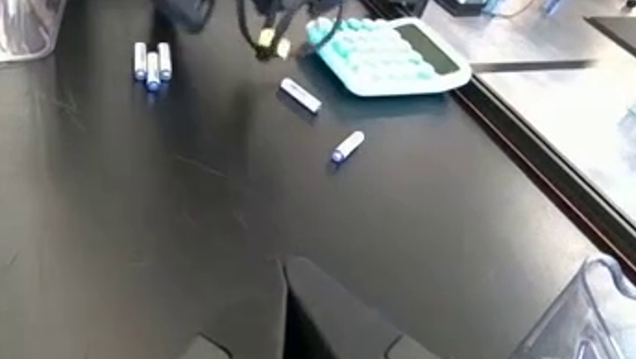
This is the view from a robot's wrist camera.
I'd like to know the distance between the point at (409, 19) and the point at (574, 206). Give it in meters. Close to 0.270 m.
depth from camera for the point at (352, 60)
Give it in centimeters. It's 59.1 cm away.
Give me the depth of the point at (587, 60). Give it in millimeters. The camera is 3480 mm from the point at (587, 60).
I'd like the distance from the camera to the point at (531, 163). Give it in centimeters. 59.7 cm from the camera.
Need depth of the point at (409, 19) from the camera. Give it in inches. 27.5 in or so.
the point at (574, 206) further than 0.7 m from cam no
